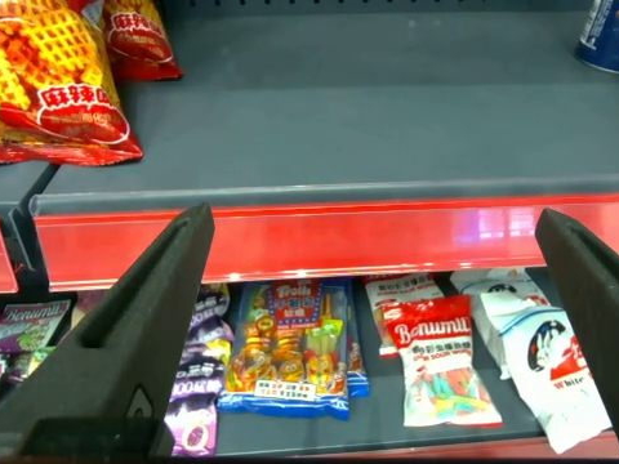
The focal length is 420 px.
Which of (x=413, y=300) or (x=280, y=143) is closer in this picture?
(x=280, y=143)

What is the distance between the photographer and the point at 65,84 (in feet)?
0.72

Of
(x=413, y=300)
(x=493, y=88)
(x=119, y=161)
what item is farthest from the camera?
(x=413, y=300)

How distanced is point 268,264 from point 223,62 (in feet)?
0.64

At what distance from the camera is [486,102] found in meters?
0.27

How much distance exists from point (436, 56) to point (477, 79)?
49mm

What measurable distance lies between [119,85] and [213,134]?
0.334 ft

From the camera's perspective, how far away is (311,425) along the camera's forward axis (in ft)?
1.57

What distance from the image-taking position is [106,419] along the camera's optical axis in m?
0.07

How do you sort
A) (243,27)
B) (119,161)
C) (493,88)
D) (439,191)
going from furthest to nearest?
(243,27)
(493,88)
(119,161)
(439,191)

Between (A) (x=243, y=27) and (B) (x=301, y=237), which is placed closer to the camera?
(B) (x=301, y=237)

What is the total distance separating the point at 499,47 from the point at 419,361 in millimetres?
357

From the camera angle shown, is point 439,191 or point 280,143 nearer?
point 439,191

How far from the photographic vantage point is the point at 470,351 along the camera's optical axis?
512 mm

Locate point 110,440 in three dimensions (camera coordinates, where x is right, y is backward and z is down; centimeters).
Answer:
(-2.8, -6.2, 3.0)

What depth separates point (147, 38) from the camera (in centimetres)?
30.1

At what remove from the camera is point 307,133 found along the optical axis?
0.25 metres

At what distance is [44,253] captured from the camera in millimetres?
211

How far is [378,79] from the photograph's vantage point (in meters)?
0.30

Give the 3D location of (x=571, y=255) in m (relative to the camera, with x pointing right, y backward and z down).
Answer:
(0.073, -0.110, 0.007)

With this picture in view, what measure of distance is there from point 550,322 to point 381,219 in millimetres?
409

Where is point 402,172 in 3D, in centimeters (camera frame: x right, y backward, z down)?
(4.8, -21.3, -3.1)

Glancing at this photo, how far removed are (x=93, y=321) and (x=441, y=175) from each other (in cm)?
17.2
